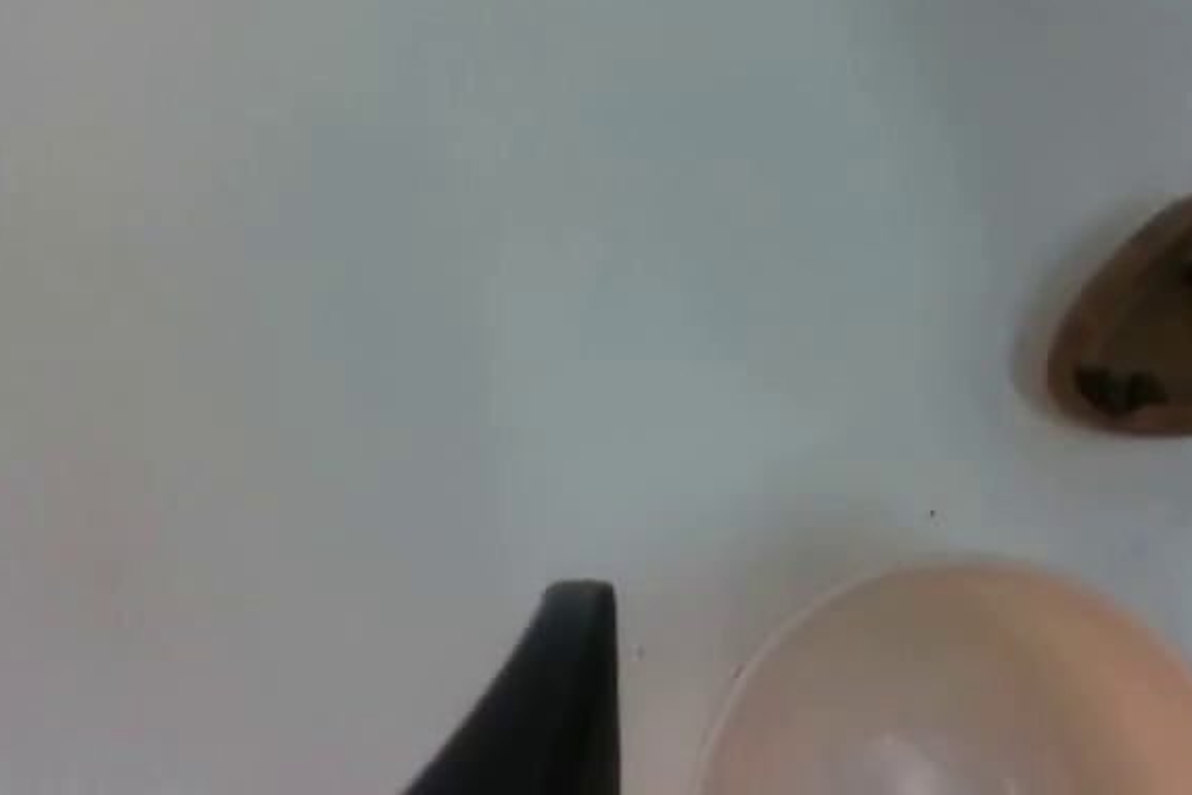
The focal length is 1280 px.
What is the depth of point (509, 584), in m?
0.354
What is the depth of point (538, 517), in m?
0.361
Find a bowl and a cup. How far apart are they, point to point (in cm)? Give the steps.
Bowl: pixel (983, 678), depth ≈ 34.0 cm
Cup: pixel (1188, 319), depth ≈ 40.2 cm
Difference across the image ≈ 12.3 cm
Depth difference = 40.2 − 34.0 = 6.2 cm
Straight-line distance = √(difference across the image² + depth difference²) = √(12.3² + 6.2²) = 13.8 cm
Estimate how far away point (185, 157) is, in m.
0.375
